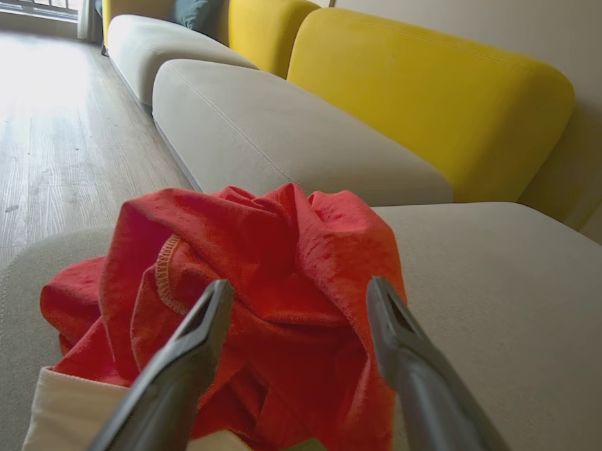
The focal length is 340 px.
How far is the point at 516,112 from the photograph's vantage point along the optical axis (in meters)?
0.823

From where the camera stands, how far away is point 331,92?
1.337 m

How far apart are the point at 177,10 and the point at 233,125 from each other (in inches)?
71.41

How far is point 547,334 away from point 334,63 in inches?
47.78

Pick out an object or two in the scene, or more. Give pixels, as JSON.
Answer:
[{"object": "red garment", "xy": [269, 260]}]

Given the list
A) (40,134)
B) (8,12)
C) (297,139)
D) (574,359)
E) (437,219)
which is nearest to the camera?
(574,359)

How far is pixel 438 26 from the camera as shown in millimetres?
1237

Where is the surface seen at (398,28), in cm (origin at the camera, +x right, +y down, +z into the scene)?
(31.2, -63.2, 109.9)

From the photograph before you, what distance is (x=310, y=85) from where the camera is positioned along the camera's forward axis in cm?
144.1

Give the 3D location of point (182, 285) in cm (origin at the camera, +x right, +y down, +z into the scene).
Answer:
(-5.1, 2.6, 14.5)

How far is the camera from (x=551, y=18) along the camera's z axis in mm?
958

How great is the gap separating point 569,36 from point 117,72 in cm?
232.8

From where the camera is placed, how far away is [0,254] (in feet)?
2.474

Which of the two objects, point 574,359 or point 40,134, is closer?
point 574,359

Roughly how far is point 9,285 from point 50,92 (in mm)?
1797

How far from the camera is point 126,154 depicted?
129.4 centimetres

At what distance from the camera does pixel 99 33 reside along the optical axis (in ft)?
9.135

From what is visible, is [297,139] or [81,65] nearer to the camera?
[297,139]
